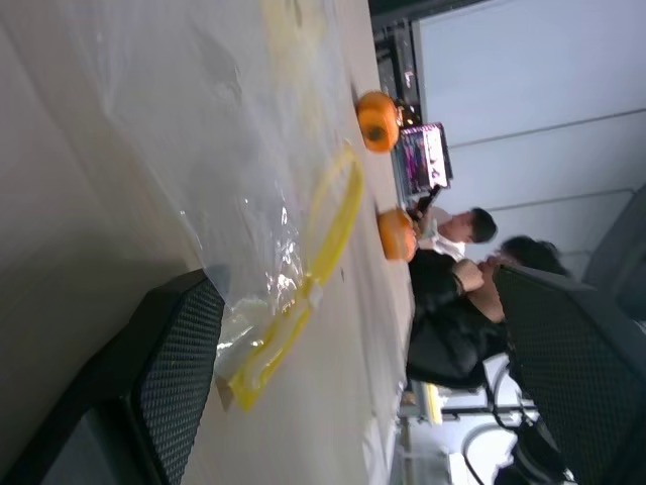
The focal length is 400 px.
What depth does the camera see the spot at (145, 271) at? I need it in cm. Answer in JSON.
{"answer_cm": 8.5}
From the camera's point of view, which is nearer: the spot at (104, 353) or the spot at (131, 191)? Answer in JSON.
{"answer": "spot at (104, 353)"}
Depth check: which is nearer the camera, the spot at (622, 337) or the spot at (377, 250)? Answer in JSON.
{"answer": "spot at (622, 337)"}
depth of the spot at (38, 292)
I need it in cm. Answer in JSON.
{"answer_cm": 6.6}
